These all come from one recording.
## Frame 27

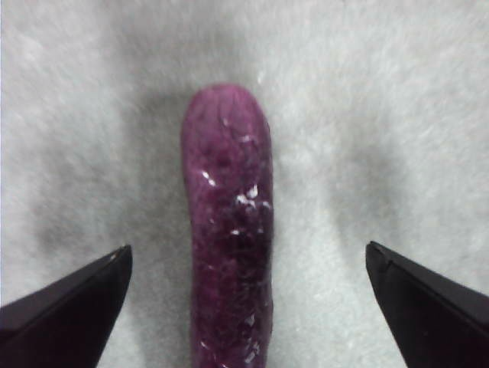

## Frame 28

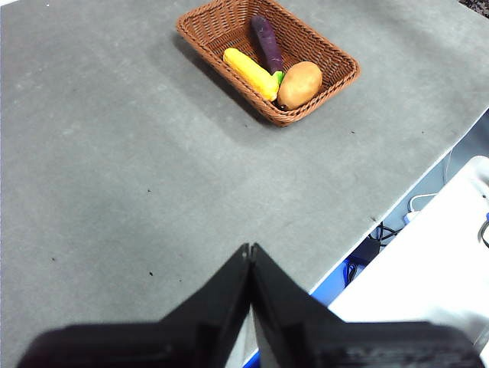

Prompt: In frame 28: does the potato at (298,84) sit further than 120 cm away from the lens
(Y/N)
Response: N.

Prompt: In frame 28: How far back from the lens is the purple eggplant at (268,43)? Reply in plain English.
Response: Somewhere near 62.2 cm.

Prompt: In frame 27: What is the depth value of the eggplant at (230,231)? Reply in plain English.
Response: Around 13.5 cm.

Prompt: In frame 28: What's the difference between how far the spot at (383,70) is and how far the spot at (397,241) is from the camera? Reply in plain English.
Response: The spot at (383,70) is farther by 17.4 cm.

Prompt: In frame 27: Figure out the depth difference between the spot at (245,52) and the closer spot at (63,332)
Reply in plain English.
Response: Approximately 9.8 cm.

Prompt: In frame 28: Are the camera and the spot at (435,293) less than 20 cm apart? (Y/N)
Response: N.

